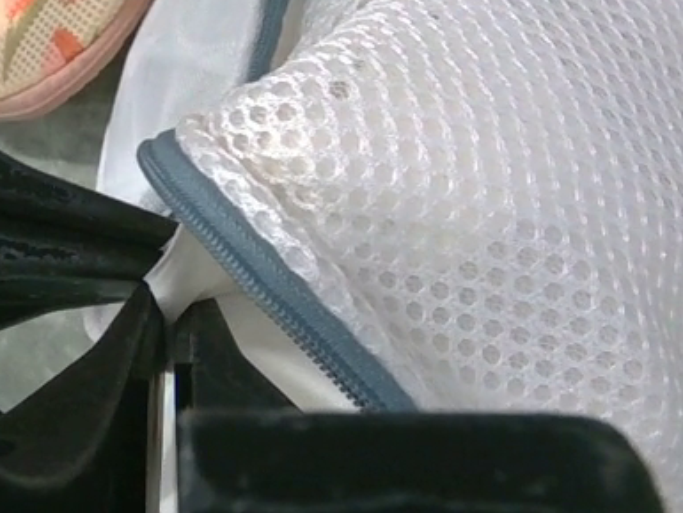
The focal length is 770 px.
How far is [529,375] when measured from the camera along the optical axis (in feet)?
0.414

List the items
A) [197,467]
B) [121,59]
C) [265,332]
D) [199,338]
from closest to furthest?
[197,467] → [199,338] → [265,332] → [121,59]

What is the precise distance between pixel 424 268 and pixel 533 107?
0.031 metres

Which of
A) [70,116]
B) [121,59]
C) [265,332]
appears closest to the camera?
[265,332]

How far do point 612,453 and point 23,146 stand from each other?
37.1 centimetres

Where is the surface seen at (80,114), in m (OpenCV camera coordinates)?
(-0.120, -0.065, 0.339)

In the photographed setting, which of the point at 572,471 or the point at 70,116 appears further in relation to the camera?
the point at 70,116

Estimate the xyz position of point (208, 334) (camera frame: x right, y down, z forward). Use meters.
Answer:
(-0.020, 0.012, 0.113)

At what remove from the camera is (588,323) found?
127 mm

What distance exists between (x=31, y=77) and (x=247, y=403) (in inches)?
9.62

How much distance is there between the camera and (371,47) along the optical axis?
0.411 ft

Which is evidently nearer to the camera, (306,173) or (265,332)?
(306,173)

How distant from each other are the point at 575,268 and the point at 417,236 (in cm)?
2.5

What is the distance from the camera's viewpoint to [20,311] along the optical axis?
0.486 ft

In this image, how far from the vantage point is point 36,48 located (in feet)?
0.932

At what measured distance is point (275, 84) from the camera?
0.404ft

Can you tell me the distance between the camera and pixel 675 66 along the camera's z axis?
0.455 feet

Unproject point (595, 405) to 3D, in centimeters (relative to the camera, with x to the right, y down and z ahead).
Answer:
(3.8, 2.3, 12.9)

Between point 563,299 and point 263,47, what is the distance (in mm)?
87

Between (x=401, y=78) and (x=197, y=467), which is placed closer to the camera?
(x=197, y=467)

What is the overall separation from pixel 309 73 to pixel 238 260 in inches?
1.29

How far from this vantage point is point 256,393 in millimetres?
92

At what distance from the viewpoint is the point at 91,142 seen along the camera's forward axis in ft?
1.100
